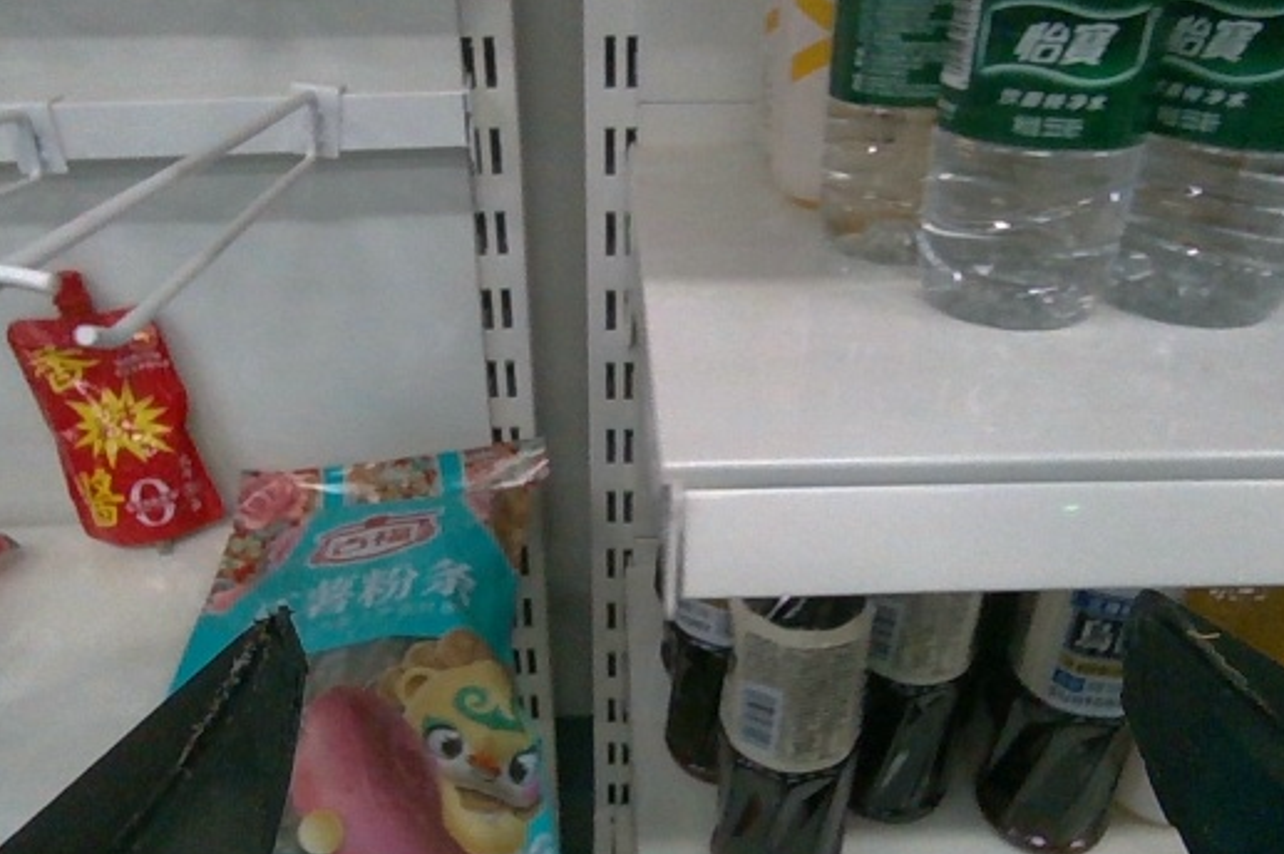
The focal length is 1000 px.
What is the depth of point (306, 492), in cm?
64.6
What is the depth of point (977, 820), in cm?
51.6
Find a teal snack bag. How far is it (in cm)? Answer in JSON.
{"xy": [408, 736], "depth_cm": 44.2}
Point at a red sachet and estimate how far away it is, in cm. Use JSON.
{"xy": [110, 423], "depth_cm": 61.3}
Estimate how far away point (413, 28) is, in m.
0.528
